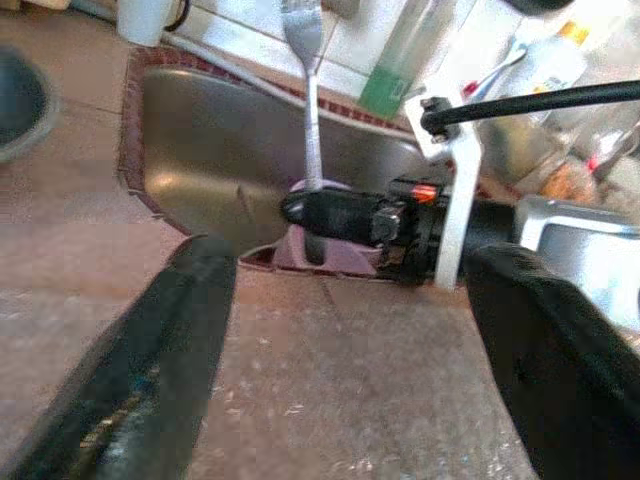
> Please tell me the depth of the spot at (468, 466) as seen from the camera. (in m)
That's 0.164 meters.
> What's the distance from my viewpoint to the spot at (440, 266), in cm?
Approximately 21.4 centimeters.
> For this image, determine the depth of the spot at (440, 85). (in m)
Close to 0.197 meters.
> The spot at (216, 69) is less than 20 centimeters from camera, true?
Nope
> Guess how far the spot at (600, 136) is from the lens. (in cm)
About 56.1 centimeters from the camera.
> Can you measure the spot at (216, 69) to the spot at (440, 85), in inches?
Estimated: 12.7 inches.
